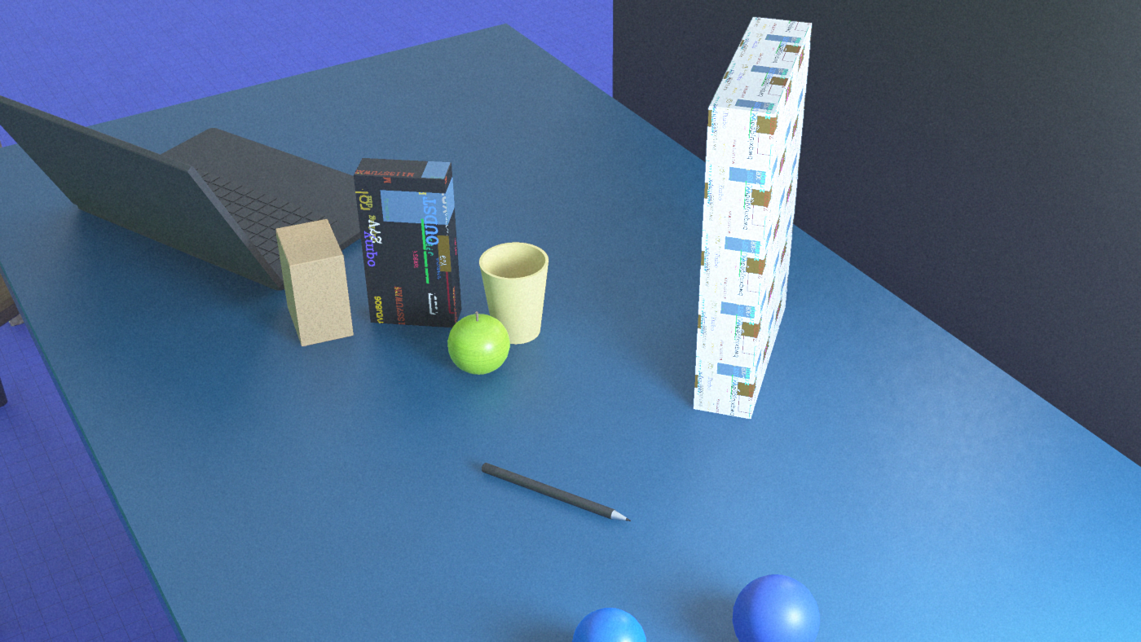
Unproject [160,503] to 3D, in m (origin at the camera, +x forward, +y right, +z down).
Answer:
(1.234, -0.365, 0.162)

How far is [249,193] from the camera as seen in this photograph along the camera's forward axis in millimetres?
1658

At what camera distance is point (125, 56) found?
11.390 feet

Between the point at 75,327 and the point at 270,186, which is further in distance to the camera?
the point at 270,186

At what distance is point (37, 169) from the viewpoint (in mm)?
1739

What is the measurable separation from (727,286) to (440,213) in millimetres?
307

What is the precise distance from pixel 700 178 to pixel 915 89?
276 millimetres

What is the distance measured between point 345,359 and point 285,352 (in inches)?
2.53

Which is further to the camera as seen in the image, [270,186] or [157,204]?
[270,186]

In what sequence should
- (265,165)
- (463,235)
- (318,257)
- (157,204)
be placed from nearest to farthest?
(318,257)
(157,204)
(463,235)
(265,165)

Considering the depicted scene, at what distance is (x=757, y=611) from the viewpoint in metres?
1.043

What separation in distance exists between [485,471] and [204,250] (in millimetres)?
476

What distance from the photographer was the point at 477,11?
3.679m

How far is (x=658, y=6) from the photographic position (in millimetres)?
2087

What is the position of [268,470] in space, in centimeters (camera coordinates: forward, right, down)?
(126.8, -27.6, 13.7)

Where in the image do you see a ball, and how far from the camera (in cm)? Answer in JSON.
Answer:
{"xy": [775, 611], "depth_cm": 103.8}

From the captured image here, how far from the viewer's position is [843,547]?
117.8cm

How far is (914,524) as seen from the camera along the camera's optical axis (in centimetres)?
120.0
